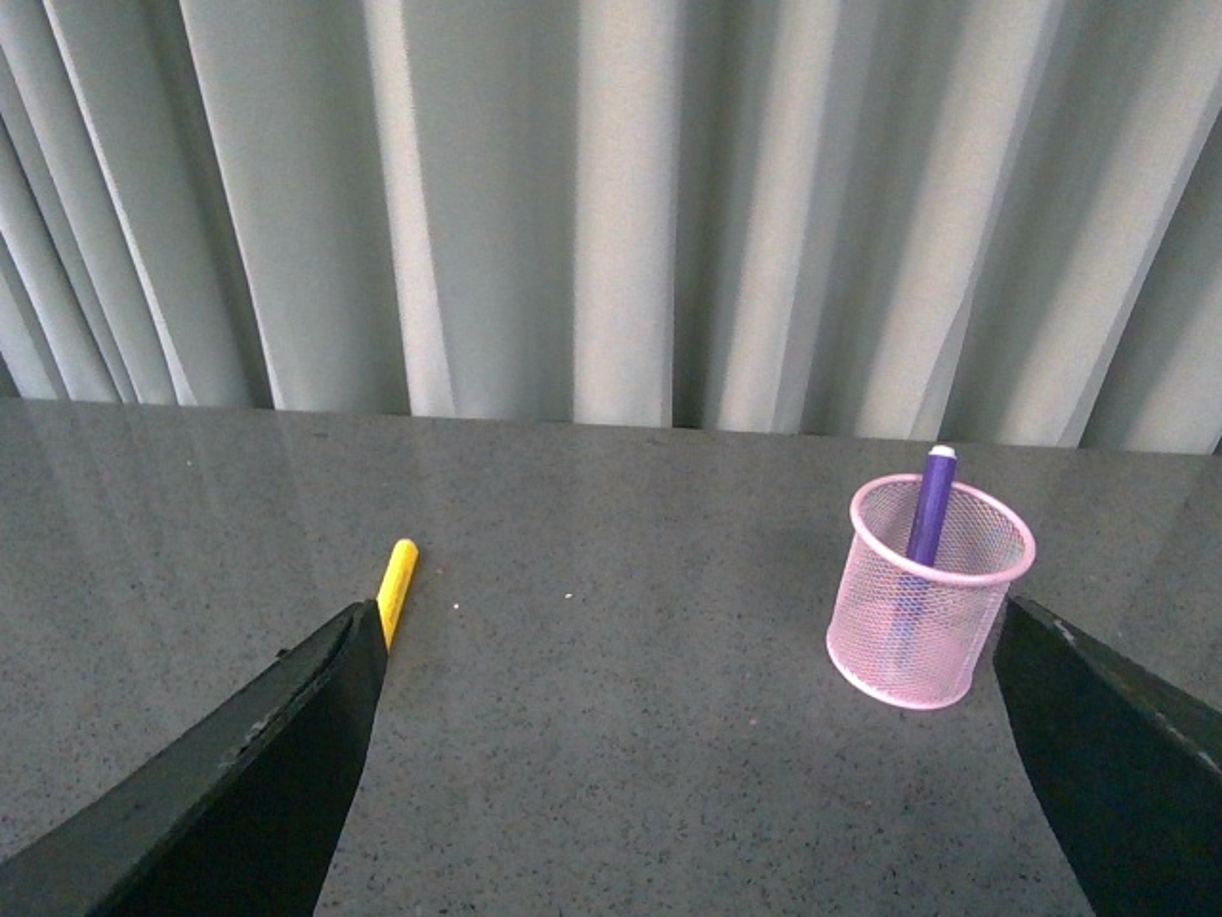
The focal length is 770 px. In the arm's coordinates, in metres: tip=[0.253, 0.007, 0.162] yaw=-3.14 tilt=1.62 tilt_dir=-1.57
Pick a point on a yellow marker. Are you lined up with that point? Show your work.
Yellow marker: pixel (392, 593)
Spot straight below the gripper: below the picture
Offset right in the picture ≈ -0.133 m
Offset up in the picture ≈ 0.292 m
Picture right, in the arm's axes = (cos(yaw), sin(yaw)) = (cos(-3.14), sin(-3.14)) = (-1.000, -0.002)
Picture up, in the arm's axes = (-sin(yaw), cos(yaw)) = (0.002, -1.000)
Move = offset right × picture right + offset up × picture up = -0.133 × (-1.000, -0.002) + 0.292 × (0.002, -1.000) = (0.134, -0.292) m
Target = tip + move = (0.253, 0.007) + (0.134, -0.292) = (0.387, -0.285) m
Length of the move = √(0.134² + (-0.292)²) = 0.321 m
Lined up (within 0.02 m)? 0.321 ≥ 0.02, so no
